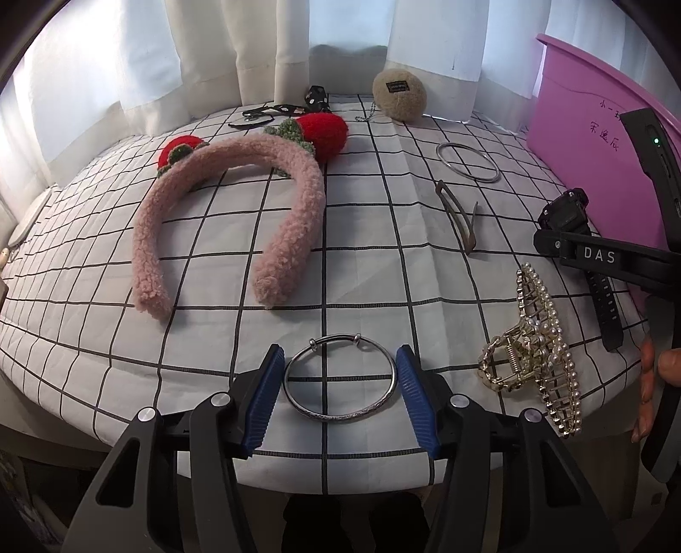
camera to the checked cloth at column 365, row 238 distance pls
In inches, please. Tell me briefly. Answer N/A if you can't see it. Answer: Somewhere near 6.6 inches.
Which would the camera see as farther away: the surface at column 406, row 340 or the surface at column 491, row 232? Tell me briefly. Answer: The surface at column 491, row 232 is the farther one.
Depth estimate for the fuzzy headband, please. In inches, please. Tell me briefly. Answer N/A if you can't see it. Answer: About 5.9 inches.
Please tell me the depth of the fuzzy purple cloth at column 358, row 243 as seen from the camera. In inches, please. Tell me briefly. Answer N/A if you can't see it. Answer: N/A
